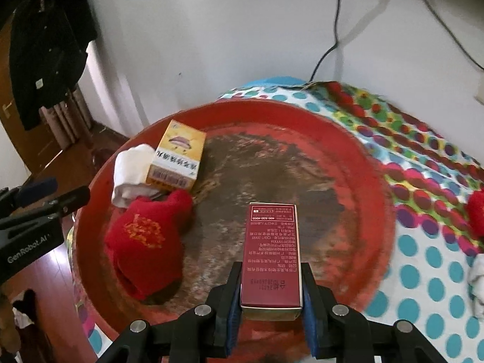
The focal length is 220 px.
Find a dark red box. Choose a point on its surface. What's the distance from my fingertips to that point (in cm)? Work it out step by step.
Where the fingertips would meet: at (272, 273), depth ≈ 12.9 cm
Dark red box: at (271, 285), depth ≈ 9.7 cm
Ahead = object depth − fingertip depth = 9.7 − 12.9 = -3.2 cm
Right of the fingertips ≈ 0.0 cm
Down from the fingertips ≈ -0.3 cm
Total distance = √(ahead² + right² + down²) = √((-3.2)² + 0.0² + (-0.3)²) = 3.2 cm
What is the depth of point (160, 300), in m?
0.16
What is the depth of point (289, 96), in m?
0.32
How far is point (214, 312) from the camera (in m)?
0.08
